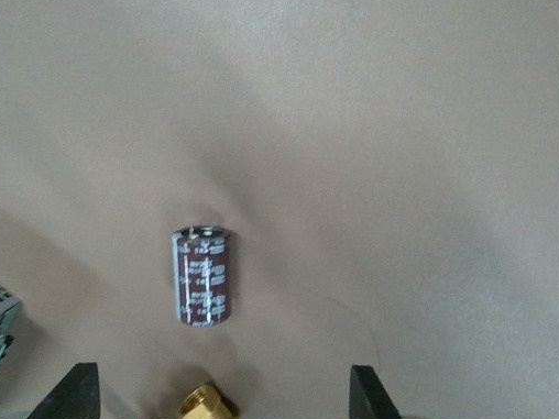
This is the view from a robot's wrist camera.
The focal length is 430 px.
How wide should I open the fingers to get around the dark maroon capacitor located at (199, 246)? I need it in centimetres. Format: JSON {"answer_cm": 2.7}
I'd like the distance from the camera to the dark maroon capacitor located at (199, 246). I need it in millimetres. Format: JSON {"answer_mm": 208}
